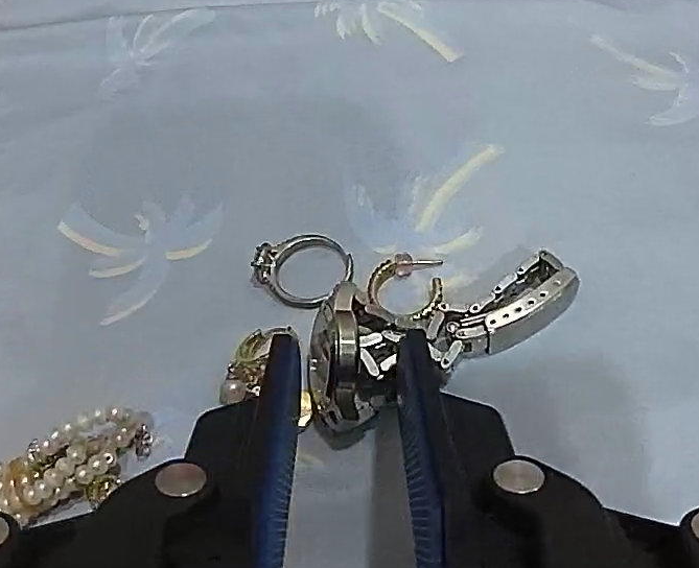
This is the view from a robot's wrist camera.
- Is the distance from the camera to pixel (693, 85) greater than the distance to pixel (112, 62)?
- no
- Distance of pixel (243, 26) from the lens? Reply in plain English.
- About 0.218 metres.
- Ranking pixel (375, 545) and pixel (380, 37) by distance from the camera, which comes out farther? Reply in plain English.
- Pixel (380, 37) lies farther out.
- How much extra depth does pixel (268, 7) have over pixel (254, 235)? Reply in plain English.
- Roughly 0.052 metres farther from the camera.
